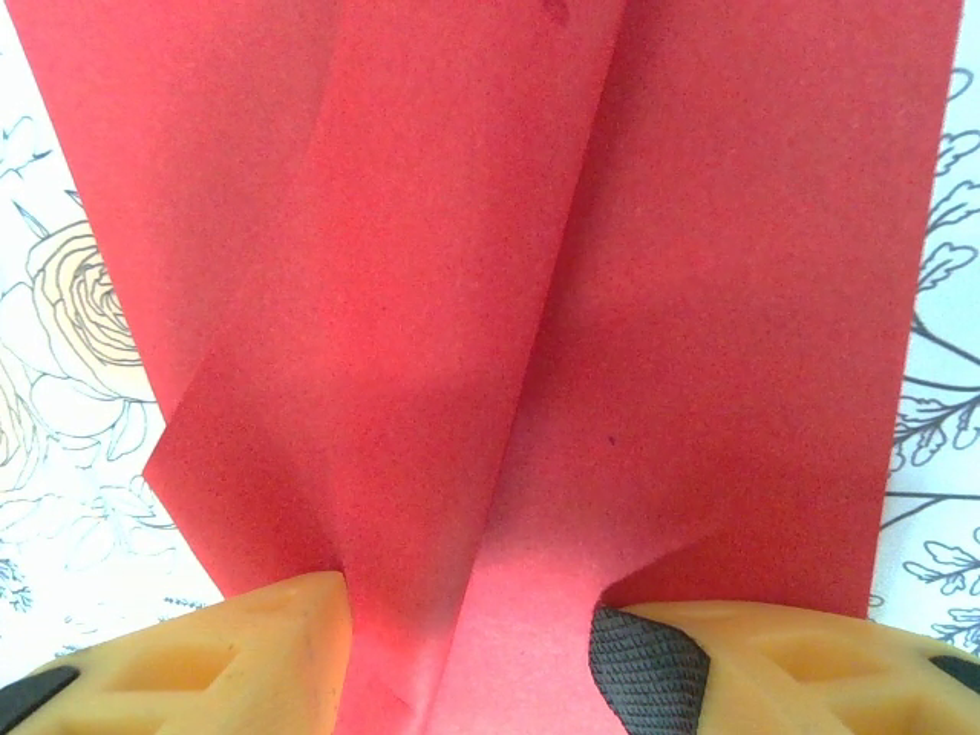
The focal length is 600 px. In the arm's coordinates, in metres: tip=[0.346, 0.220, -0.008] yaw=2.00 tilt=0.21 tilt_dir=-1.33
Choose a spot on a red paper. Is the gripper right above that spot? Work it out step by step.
Red paper: pixel (548, 337)
Going straight down, the gripper lands at: (502, 594)
Error right in the image: about 0.008 m
Error up in the image: about 0.048 m
Image right, in the arm's axes = (cos(yaw), sin(yaw)) = (cos(2.00), sin(2.00)) = (-0.416, 0.909)
Image up, in the arm's axes = (-sin(yaw), cos(yaw)) = (-0.909, -0.416)
Move = error right * image right + error up * image up = 0.008 * (-0.416, 0.909) + 0.048 * (-0.909, -0.416) = (-0.047, -0.013) m
New position = tip + move = (0.346, 0.220) + (-0.047, -0.013) = (0.299, 0.207) m
Distance to move = sqrt((-0.047)^2 + (-0.013)^2) = 0.049 m
Lined up (within 0.02 m)? 0.049 >= 0.02, so no
